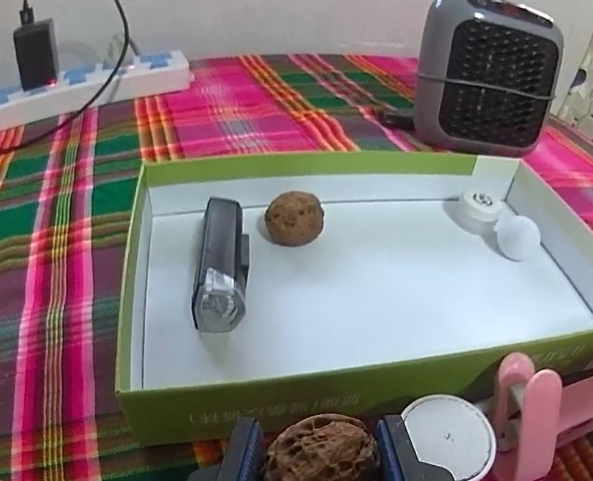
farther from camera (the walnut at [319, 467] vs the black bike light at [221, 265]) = The black bike light.
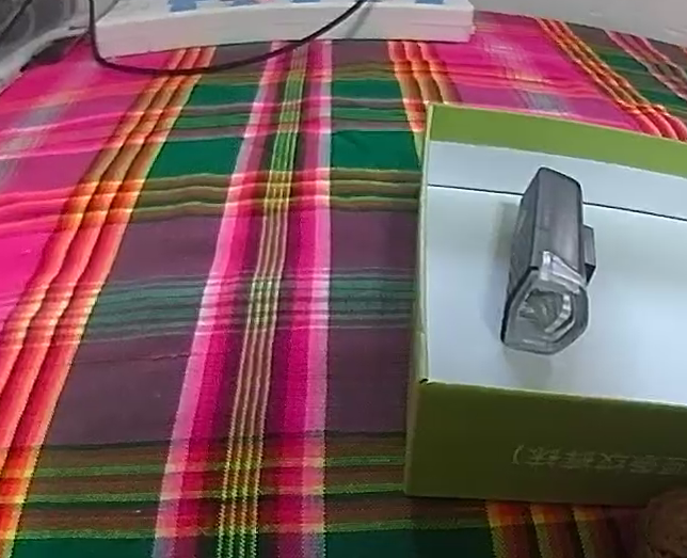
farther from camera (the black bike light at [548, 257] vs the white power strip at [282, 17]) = The white power strip.
